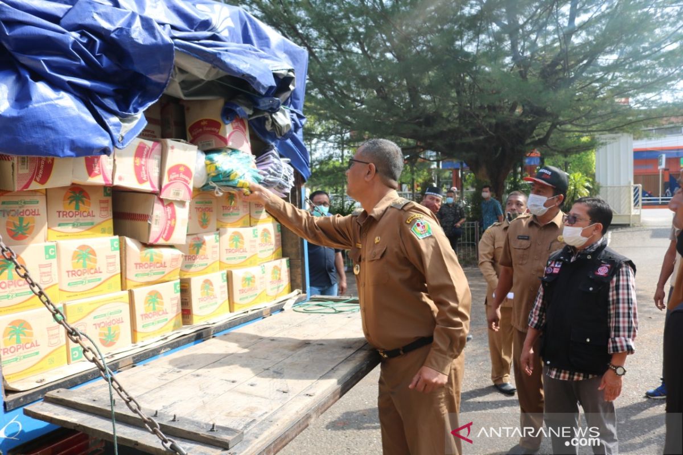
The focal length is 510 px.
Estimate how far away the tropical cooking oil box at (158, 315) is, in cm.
283.6
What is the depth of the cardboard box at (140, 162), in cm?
270.3
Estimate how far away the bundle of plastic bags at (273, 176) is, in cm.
356.4
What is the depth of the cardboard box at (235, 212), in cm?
341.0
